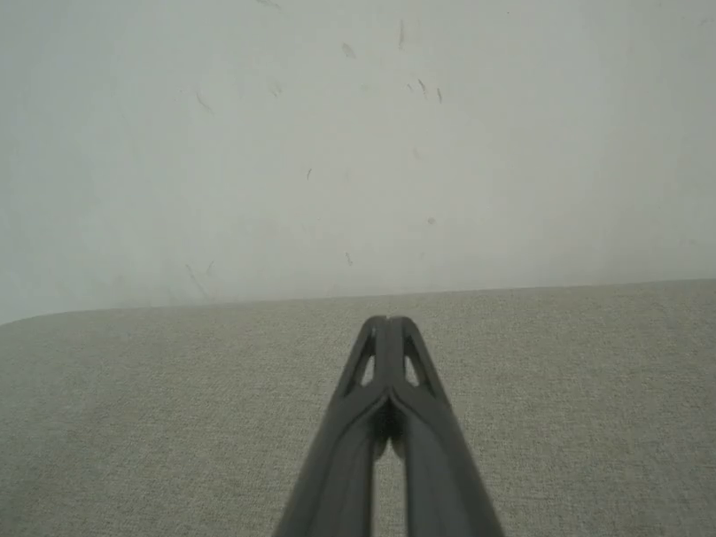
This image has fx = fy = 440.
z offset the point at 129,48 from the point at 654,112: 11.6 cm
